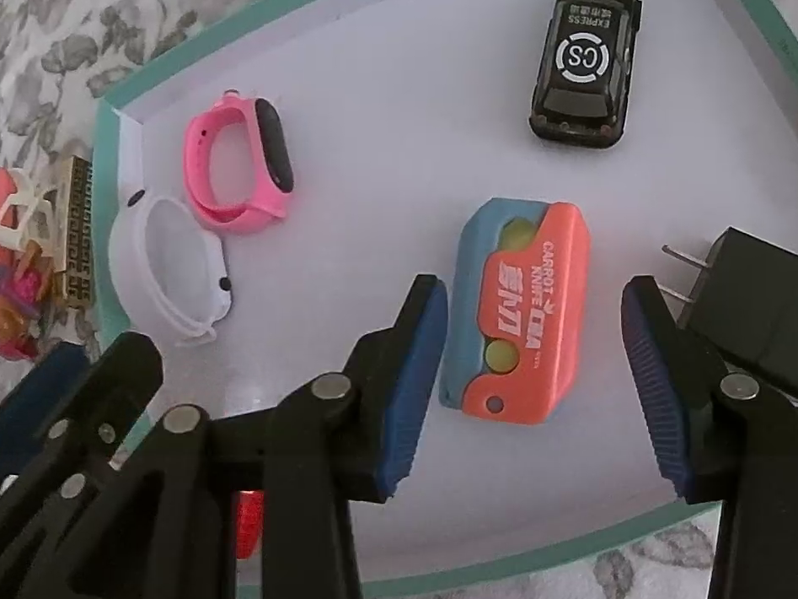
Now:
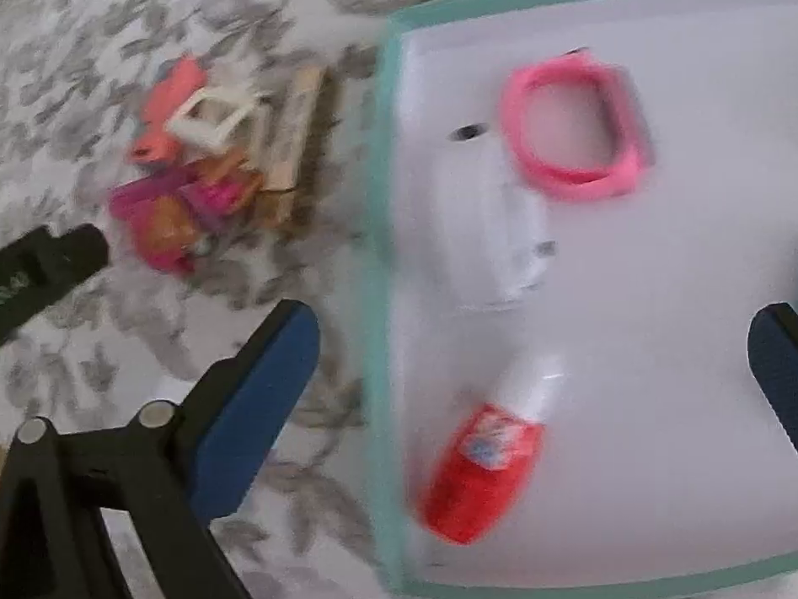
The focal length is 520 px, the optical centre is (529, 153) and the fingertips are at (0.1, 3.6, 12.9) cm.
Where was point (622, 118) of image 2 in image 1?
[255, 150]
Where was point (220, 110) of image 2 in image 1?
[21, 212]
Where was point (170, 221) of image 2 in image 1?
[3, 316]
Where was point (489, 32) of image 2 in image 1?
[182, 87]
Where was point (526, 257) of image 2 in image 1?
[212, 293]
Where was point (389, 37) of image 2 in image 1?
[104, 118]
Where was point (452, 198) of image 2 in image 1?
[118, 262]
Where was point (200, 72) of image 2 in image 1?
[10, 179]
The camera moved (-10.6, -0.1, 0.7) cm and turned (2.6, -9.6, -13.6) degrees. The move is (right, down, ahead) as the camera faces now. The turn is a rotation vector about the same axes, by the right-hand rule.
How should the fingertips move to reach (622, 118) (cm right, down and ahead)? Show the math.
Same point in image 1: (255, 150)
Lens distortion: too large to triangulate
Depth ≈ 18.9 cm
Right of the camera = (x - centre x) * depth / focal length = (622 - 529) * 18.9 / 520 = 3.4 cm
Down from the camera = (y - centre y) * depth / focal length = (118 - 153) * 18.9 / 520 = -1.3 cm
From the fingertips = (right, down, depth) - fingertips = (3.4, -1.3, 18.9) - (0.1, 3.6, 12.9) = (3.3, -4.9, 6.0) cm
Would the fingertips close on that exact spot? no
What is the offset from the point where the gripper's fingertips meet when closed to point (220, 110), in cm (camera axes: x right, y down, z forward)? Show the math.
Same point in image 1: (21, 212)
Lens distortion: too large to triangulate
Depth ≈ 22.9 cm
Right of the camera ≈ -15.7 cm
Down from the camera ≈ -2.1 cm
From the fingertips = (right, down, depth) - fingertips = (-15.7, -2.1, 22.9) - (0.1, 3.6, 12.9) = (-15.8, -5.7, 10.0) cm
Would the fingertips close on that exact spot? no
